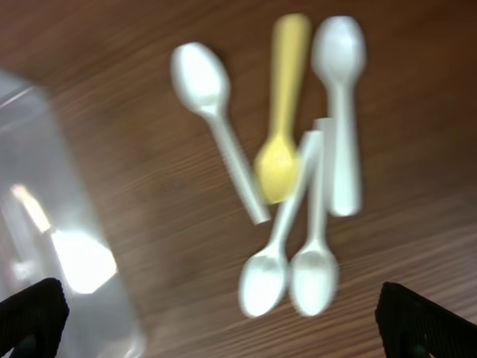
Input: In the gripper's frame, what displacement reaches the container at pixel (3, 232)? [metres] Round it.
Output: left 0.23 m, down 0.12 m, forward 0.21 m
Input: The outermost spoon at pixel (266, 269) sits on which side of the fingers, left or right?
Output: right
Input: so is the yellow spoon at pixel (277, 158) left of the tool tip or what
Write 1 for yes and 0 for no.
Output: 0
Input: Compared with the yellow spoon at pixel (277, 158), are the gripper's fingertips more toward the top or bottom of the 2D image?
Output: bottom
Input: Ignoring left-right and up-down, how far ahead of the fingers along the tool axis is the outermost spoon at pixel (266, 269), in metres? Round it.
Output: approximately 0.15 m
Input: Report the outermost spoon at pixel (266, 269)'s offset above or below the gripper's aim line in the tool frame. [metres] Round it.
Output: down 0.12 m
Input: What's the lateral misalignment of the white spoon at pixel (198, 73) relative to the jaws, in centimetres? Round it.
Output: left 2 cm
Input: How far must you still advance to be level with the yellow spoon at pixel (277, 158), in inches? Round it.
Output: approximately 7 in
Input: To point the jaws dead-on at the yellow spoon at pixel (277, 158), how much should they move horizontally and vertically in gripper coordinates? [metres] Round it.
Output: right 0.05 m, down 0.03 m
